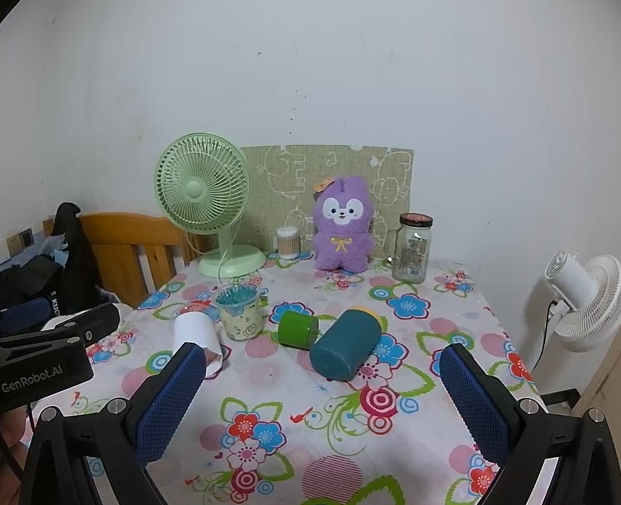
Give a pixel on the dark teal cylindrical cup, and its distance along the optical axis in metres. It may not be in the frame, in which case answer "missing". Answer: (346, 344), 0.336 metres
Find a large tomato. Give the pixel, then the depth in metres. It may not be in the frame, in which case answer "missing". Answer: missing
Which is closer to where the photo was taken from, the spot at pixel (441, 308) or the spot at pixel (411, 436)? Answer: The spot at pixel (411, 436)
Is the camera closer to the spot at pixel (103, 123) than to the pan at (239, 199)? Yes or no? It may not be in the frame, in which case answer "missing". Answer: missing
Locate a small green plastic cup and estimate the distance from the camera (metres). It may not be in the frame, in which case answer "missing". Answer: (297, 329), 0.385 metres
